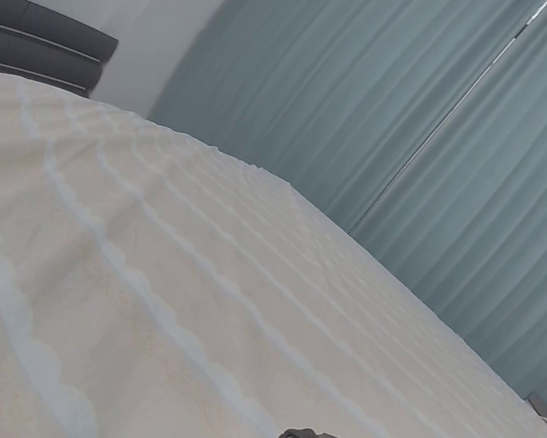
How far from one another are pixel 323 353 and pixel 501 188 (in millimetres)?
1352

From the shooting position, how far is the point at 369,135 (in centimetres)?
137.0

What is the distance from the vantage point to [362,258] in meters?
0.81

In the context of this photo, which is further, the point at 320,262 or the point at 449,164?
the point at 449,164

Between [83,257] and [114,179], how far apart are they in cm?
14.2

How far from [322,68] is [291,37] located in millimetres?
288

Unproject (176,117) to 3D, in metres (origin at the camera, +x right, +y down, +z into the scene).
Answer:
(-0.654, -0.696, 1.910)

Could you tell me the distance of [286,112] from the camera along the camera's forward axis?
5.128ft

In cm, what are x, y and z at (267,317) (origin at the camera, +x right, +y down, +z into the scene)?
(-0.6, 8.2, 22.8)

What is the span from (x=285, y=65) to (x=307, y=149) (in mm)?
519

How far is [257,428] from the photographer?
4.84 inches

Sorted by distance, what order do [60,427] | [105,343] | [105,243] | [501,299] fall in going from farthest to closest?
[501,299] > [105,243] > [105,343] > [60,427]

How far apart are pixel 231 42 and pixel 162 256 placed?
187.9cm

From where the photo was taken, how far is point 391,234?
1.29 meters

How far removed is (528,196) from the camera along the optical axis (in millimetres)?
1031

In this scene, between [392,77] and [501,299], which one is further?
[392,77]

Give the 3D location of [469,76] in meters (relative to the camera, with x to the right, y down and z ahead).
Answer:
(0.909, -0.756, 1.168)

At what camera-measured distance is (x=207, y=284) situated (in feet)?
0.72

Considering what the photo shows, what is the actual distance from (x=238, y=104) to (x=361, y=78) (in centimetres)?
70.6

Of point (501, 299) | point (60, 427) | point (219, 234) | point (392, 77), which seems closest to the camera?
point (60, 427)

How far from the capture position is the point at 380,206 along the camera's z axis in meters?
1.32

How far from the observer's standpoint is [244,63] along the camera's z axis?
1677mm

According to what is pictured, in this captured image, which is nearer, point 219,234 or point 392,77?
point 219,234
